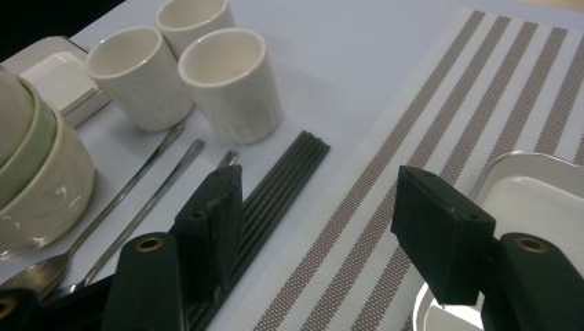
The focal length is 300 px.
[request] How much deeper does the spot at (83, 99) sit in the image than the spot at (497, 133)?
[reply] 6.0 cm.
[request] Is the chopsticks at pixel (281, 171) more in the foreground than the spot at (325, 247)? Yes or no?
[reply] No.
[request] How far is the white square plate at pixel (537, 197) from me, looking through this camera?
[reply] 19.1 cm.
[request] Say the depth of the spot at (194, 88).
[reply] 19.9 cm.
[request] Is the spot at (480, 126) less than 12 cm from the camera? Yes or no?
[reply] No.
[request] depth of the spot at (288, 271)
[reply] 19.0 cm.
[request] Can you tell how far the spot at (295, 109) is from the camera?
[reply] 26.3 cm.
